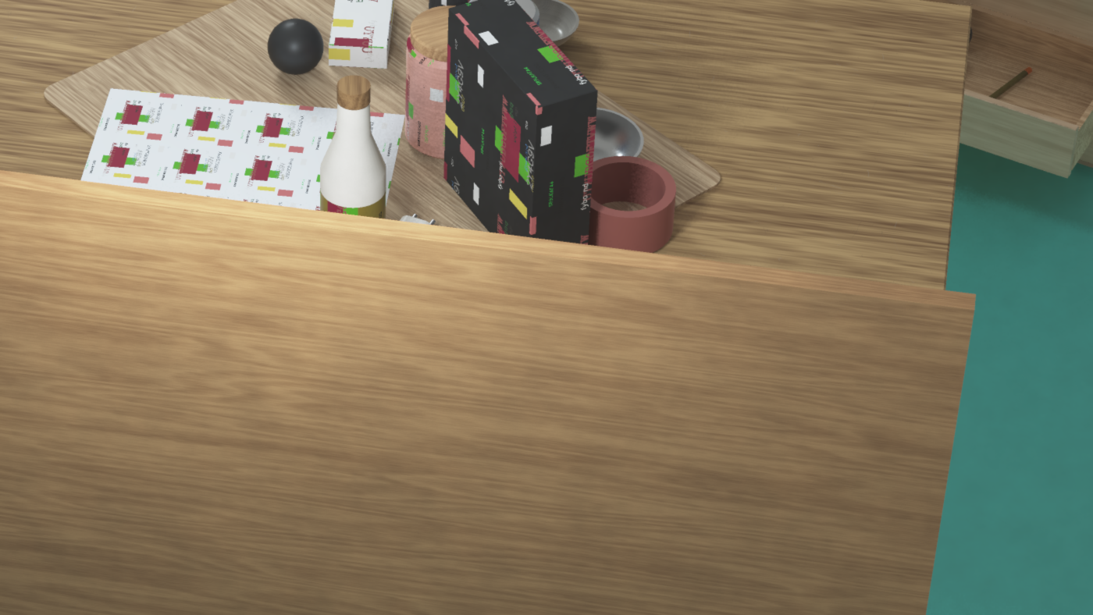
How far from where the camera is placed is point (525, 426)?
2.85 meters

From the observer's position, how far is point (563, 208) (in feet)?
10.43

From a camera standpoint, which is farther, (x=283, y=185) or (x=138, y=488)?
(x=283, y=185)

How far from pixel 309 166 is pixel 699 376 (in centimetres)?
67.7

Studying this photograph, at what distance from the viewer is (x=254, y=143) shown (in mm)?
3359

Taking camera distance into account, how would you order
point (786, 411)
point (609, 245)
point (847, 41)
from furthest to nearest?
1. point (847, 41)
2. point (609, 245)
3. point (786, 411)

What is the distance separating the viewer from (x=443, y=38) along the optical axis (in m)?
3.28

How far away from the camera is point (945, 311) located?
8.894 ft

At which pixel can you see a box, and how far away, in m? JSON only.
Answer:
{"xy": [361, 33], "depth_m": 3.465}

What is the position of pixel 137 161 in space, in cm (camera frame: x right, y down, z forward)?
(-39.9, -14.3, 332.9)

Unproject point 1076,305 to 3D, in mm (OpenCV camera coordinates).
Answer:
(722, -3, 4655)

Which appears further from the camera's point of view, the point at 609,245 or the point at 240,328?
the point at 609,245

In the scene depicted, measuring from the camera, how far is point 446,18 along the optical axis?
3.31 meters

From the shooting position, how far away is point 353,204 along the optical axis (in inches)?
122.02

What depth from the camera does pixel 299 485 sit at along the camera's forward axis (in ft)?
9.63

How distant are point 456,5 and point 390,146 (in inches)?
6.97

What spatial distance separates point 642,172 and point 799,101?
0.25 meters

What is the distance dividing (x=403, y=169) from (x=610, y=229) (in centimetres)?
23.7
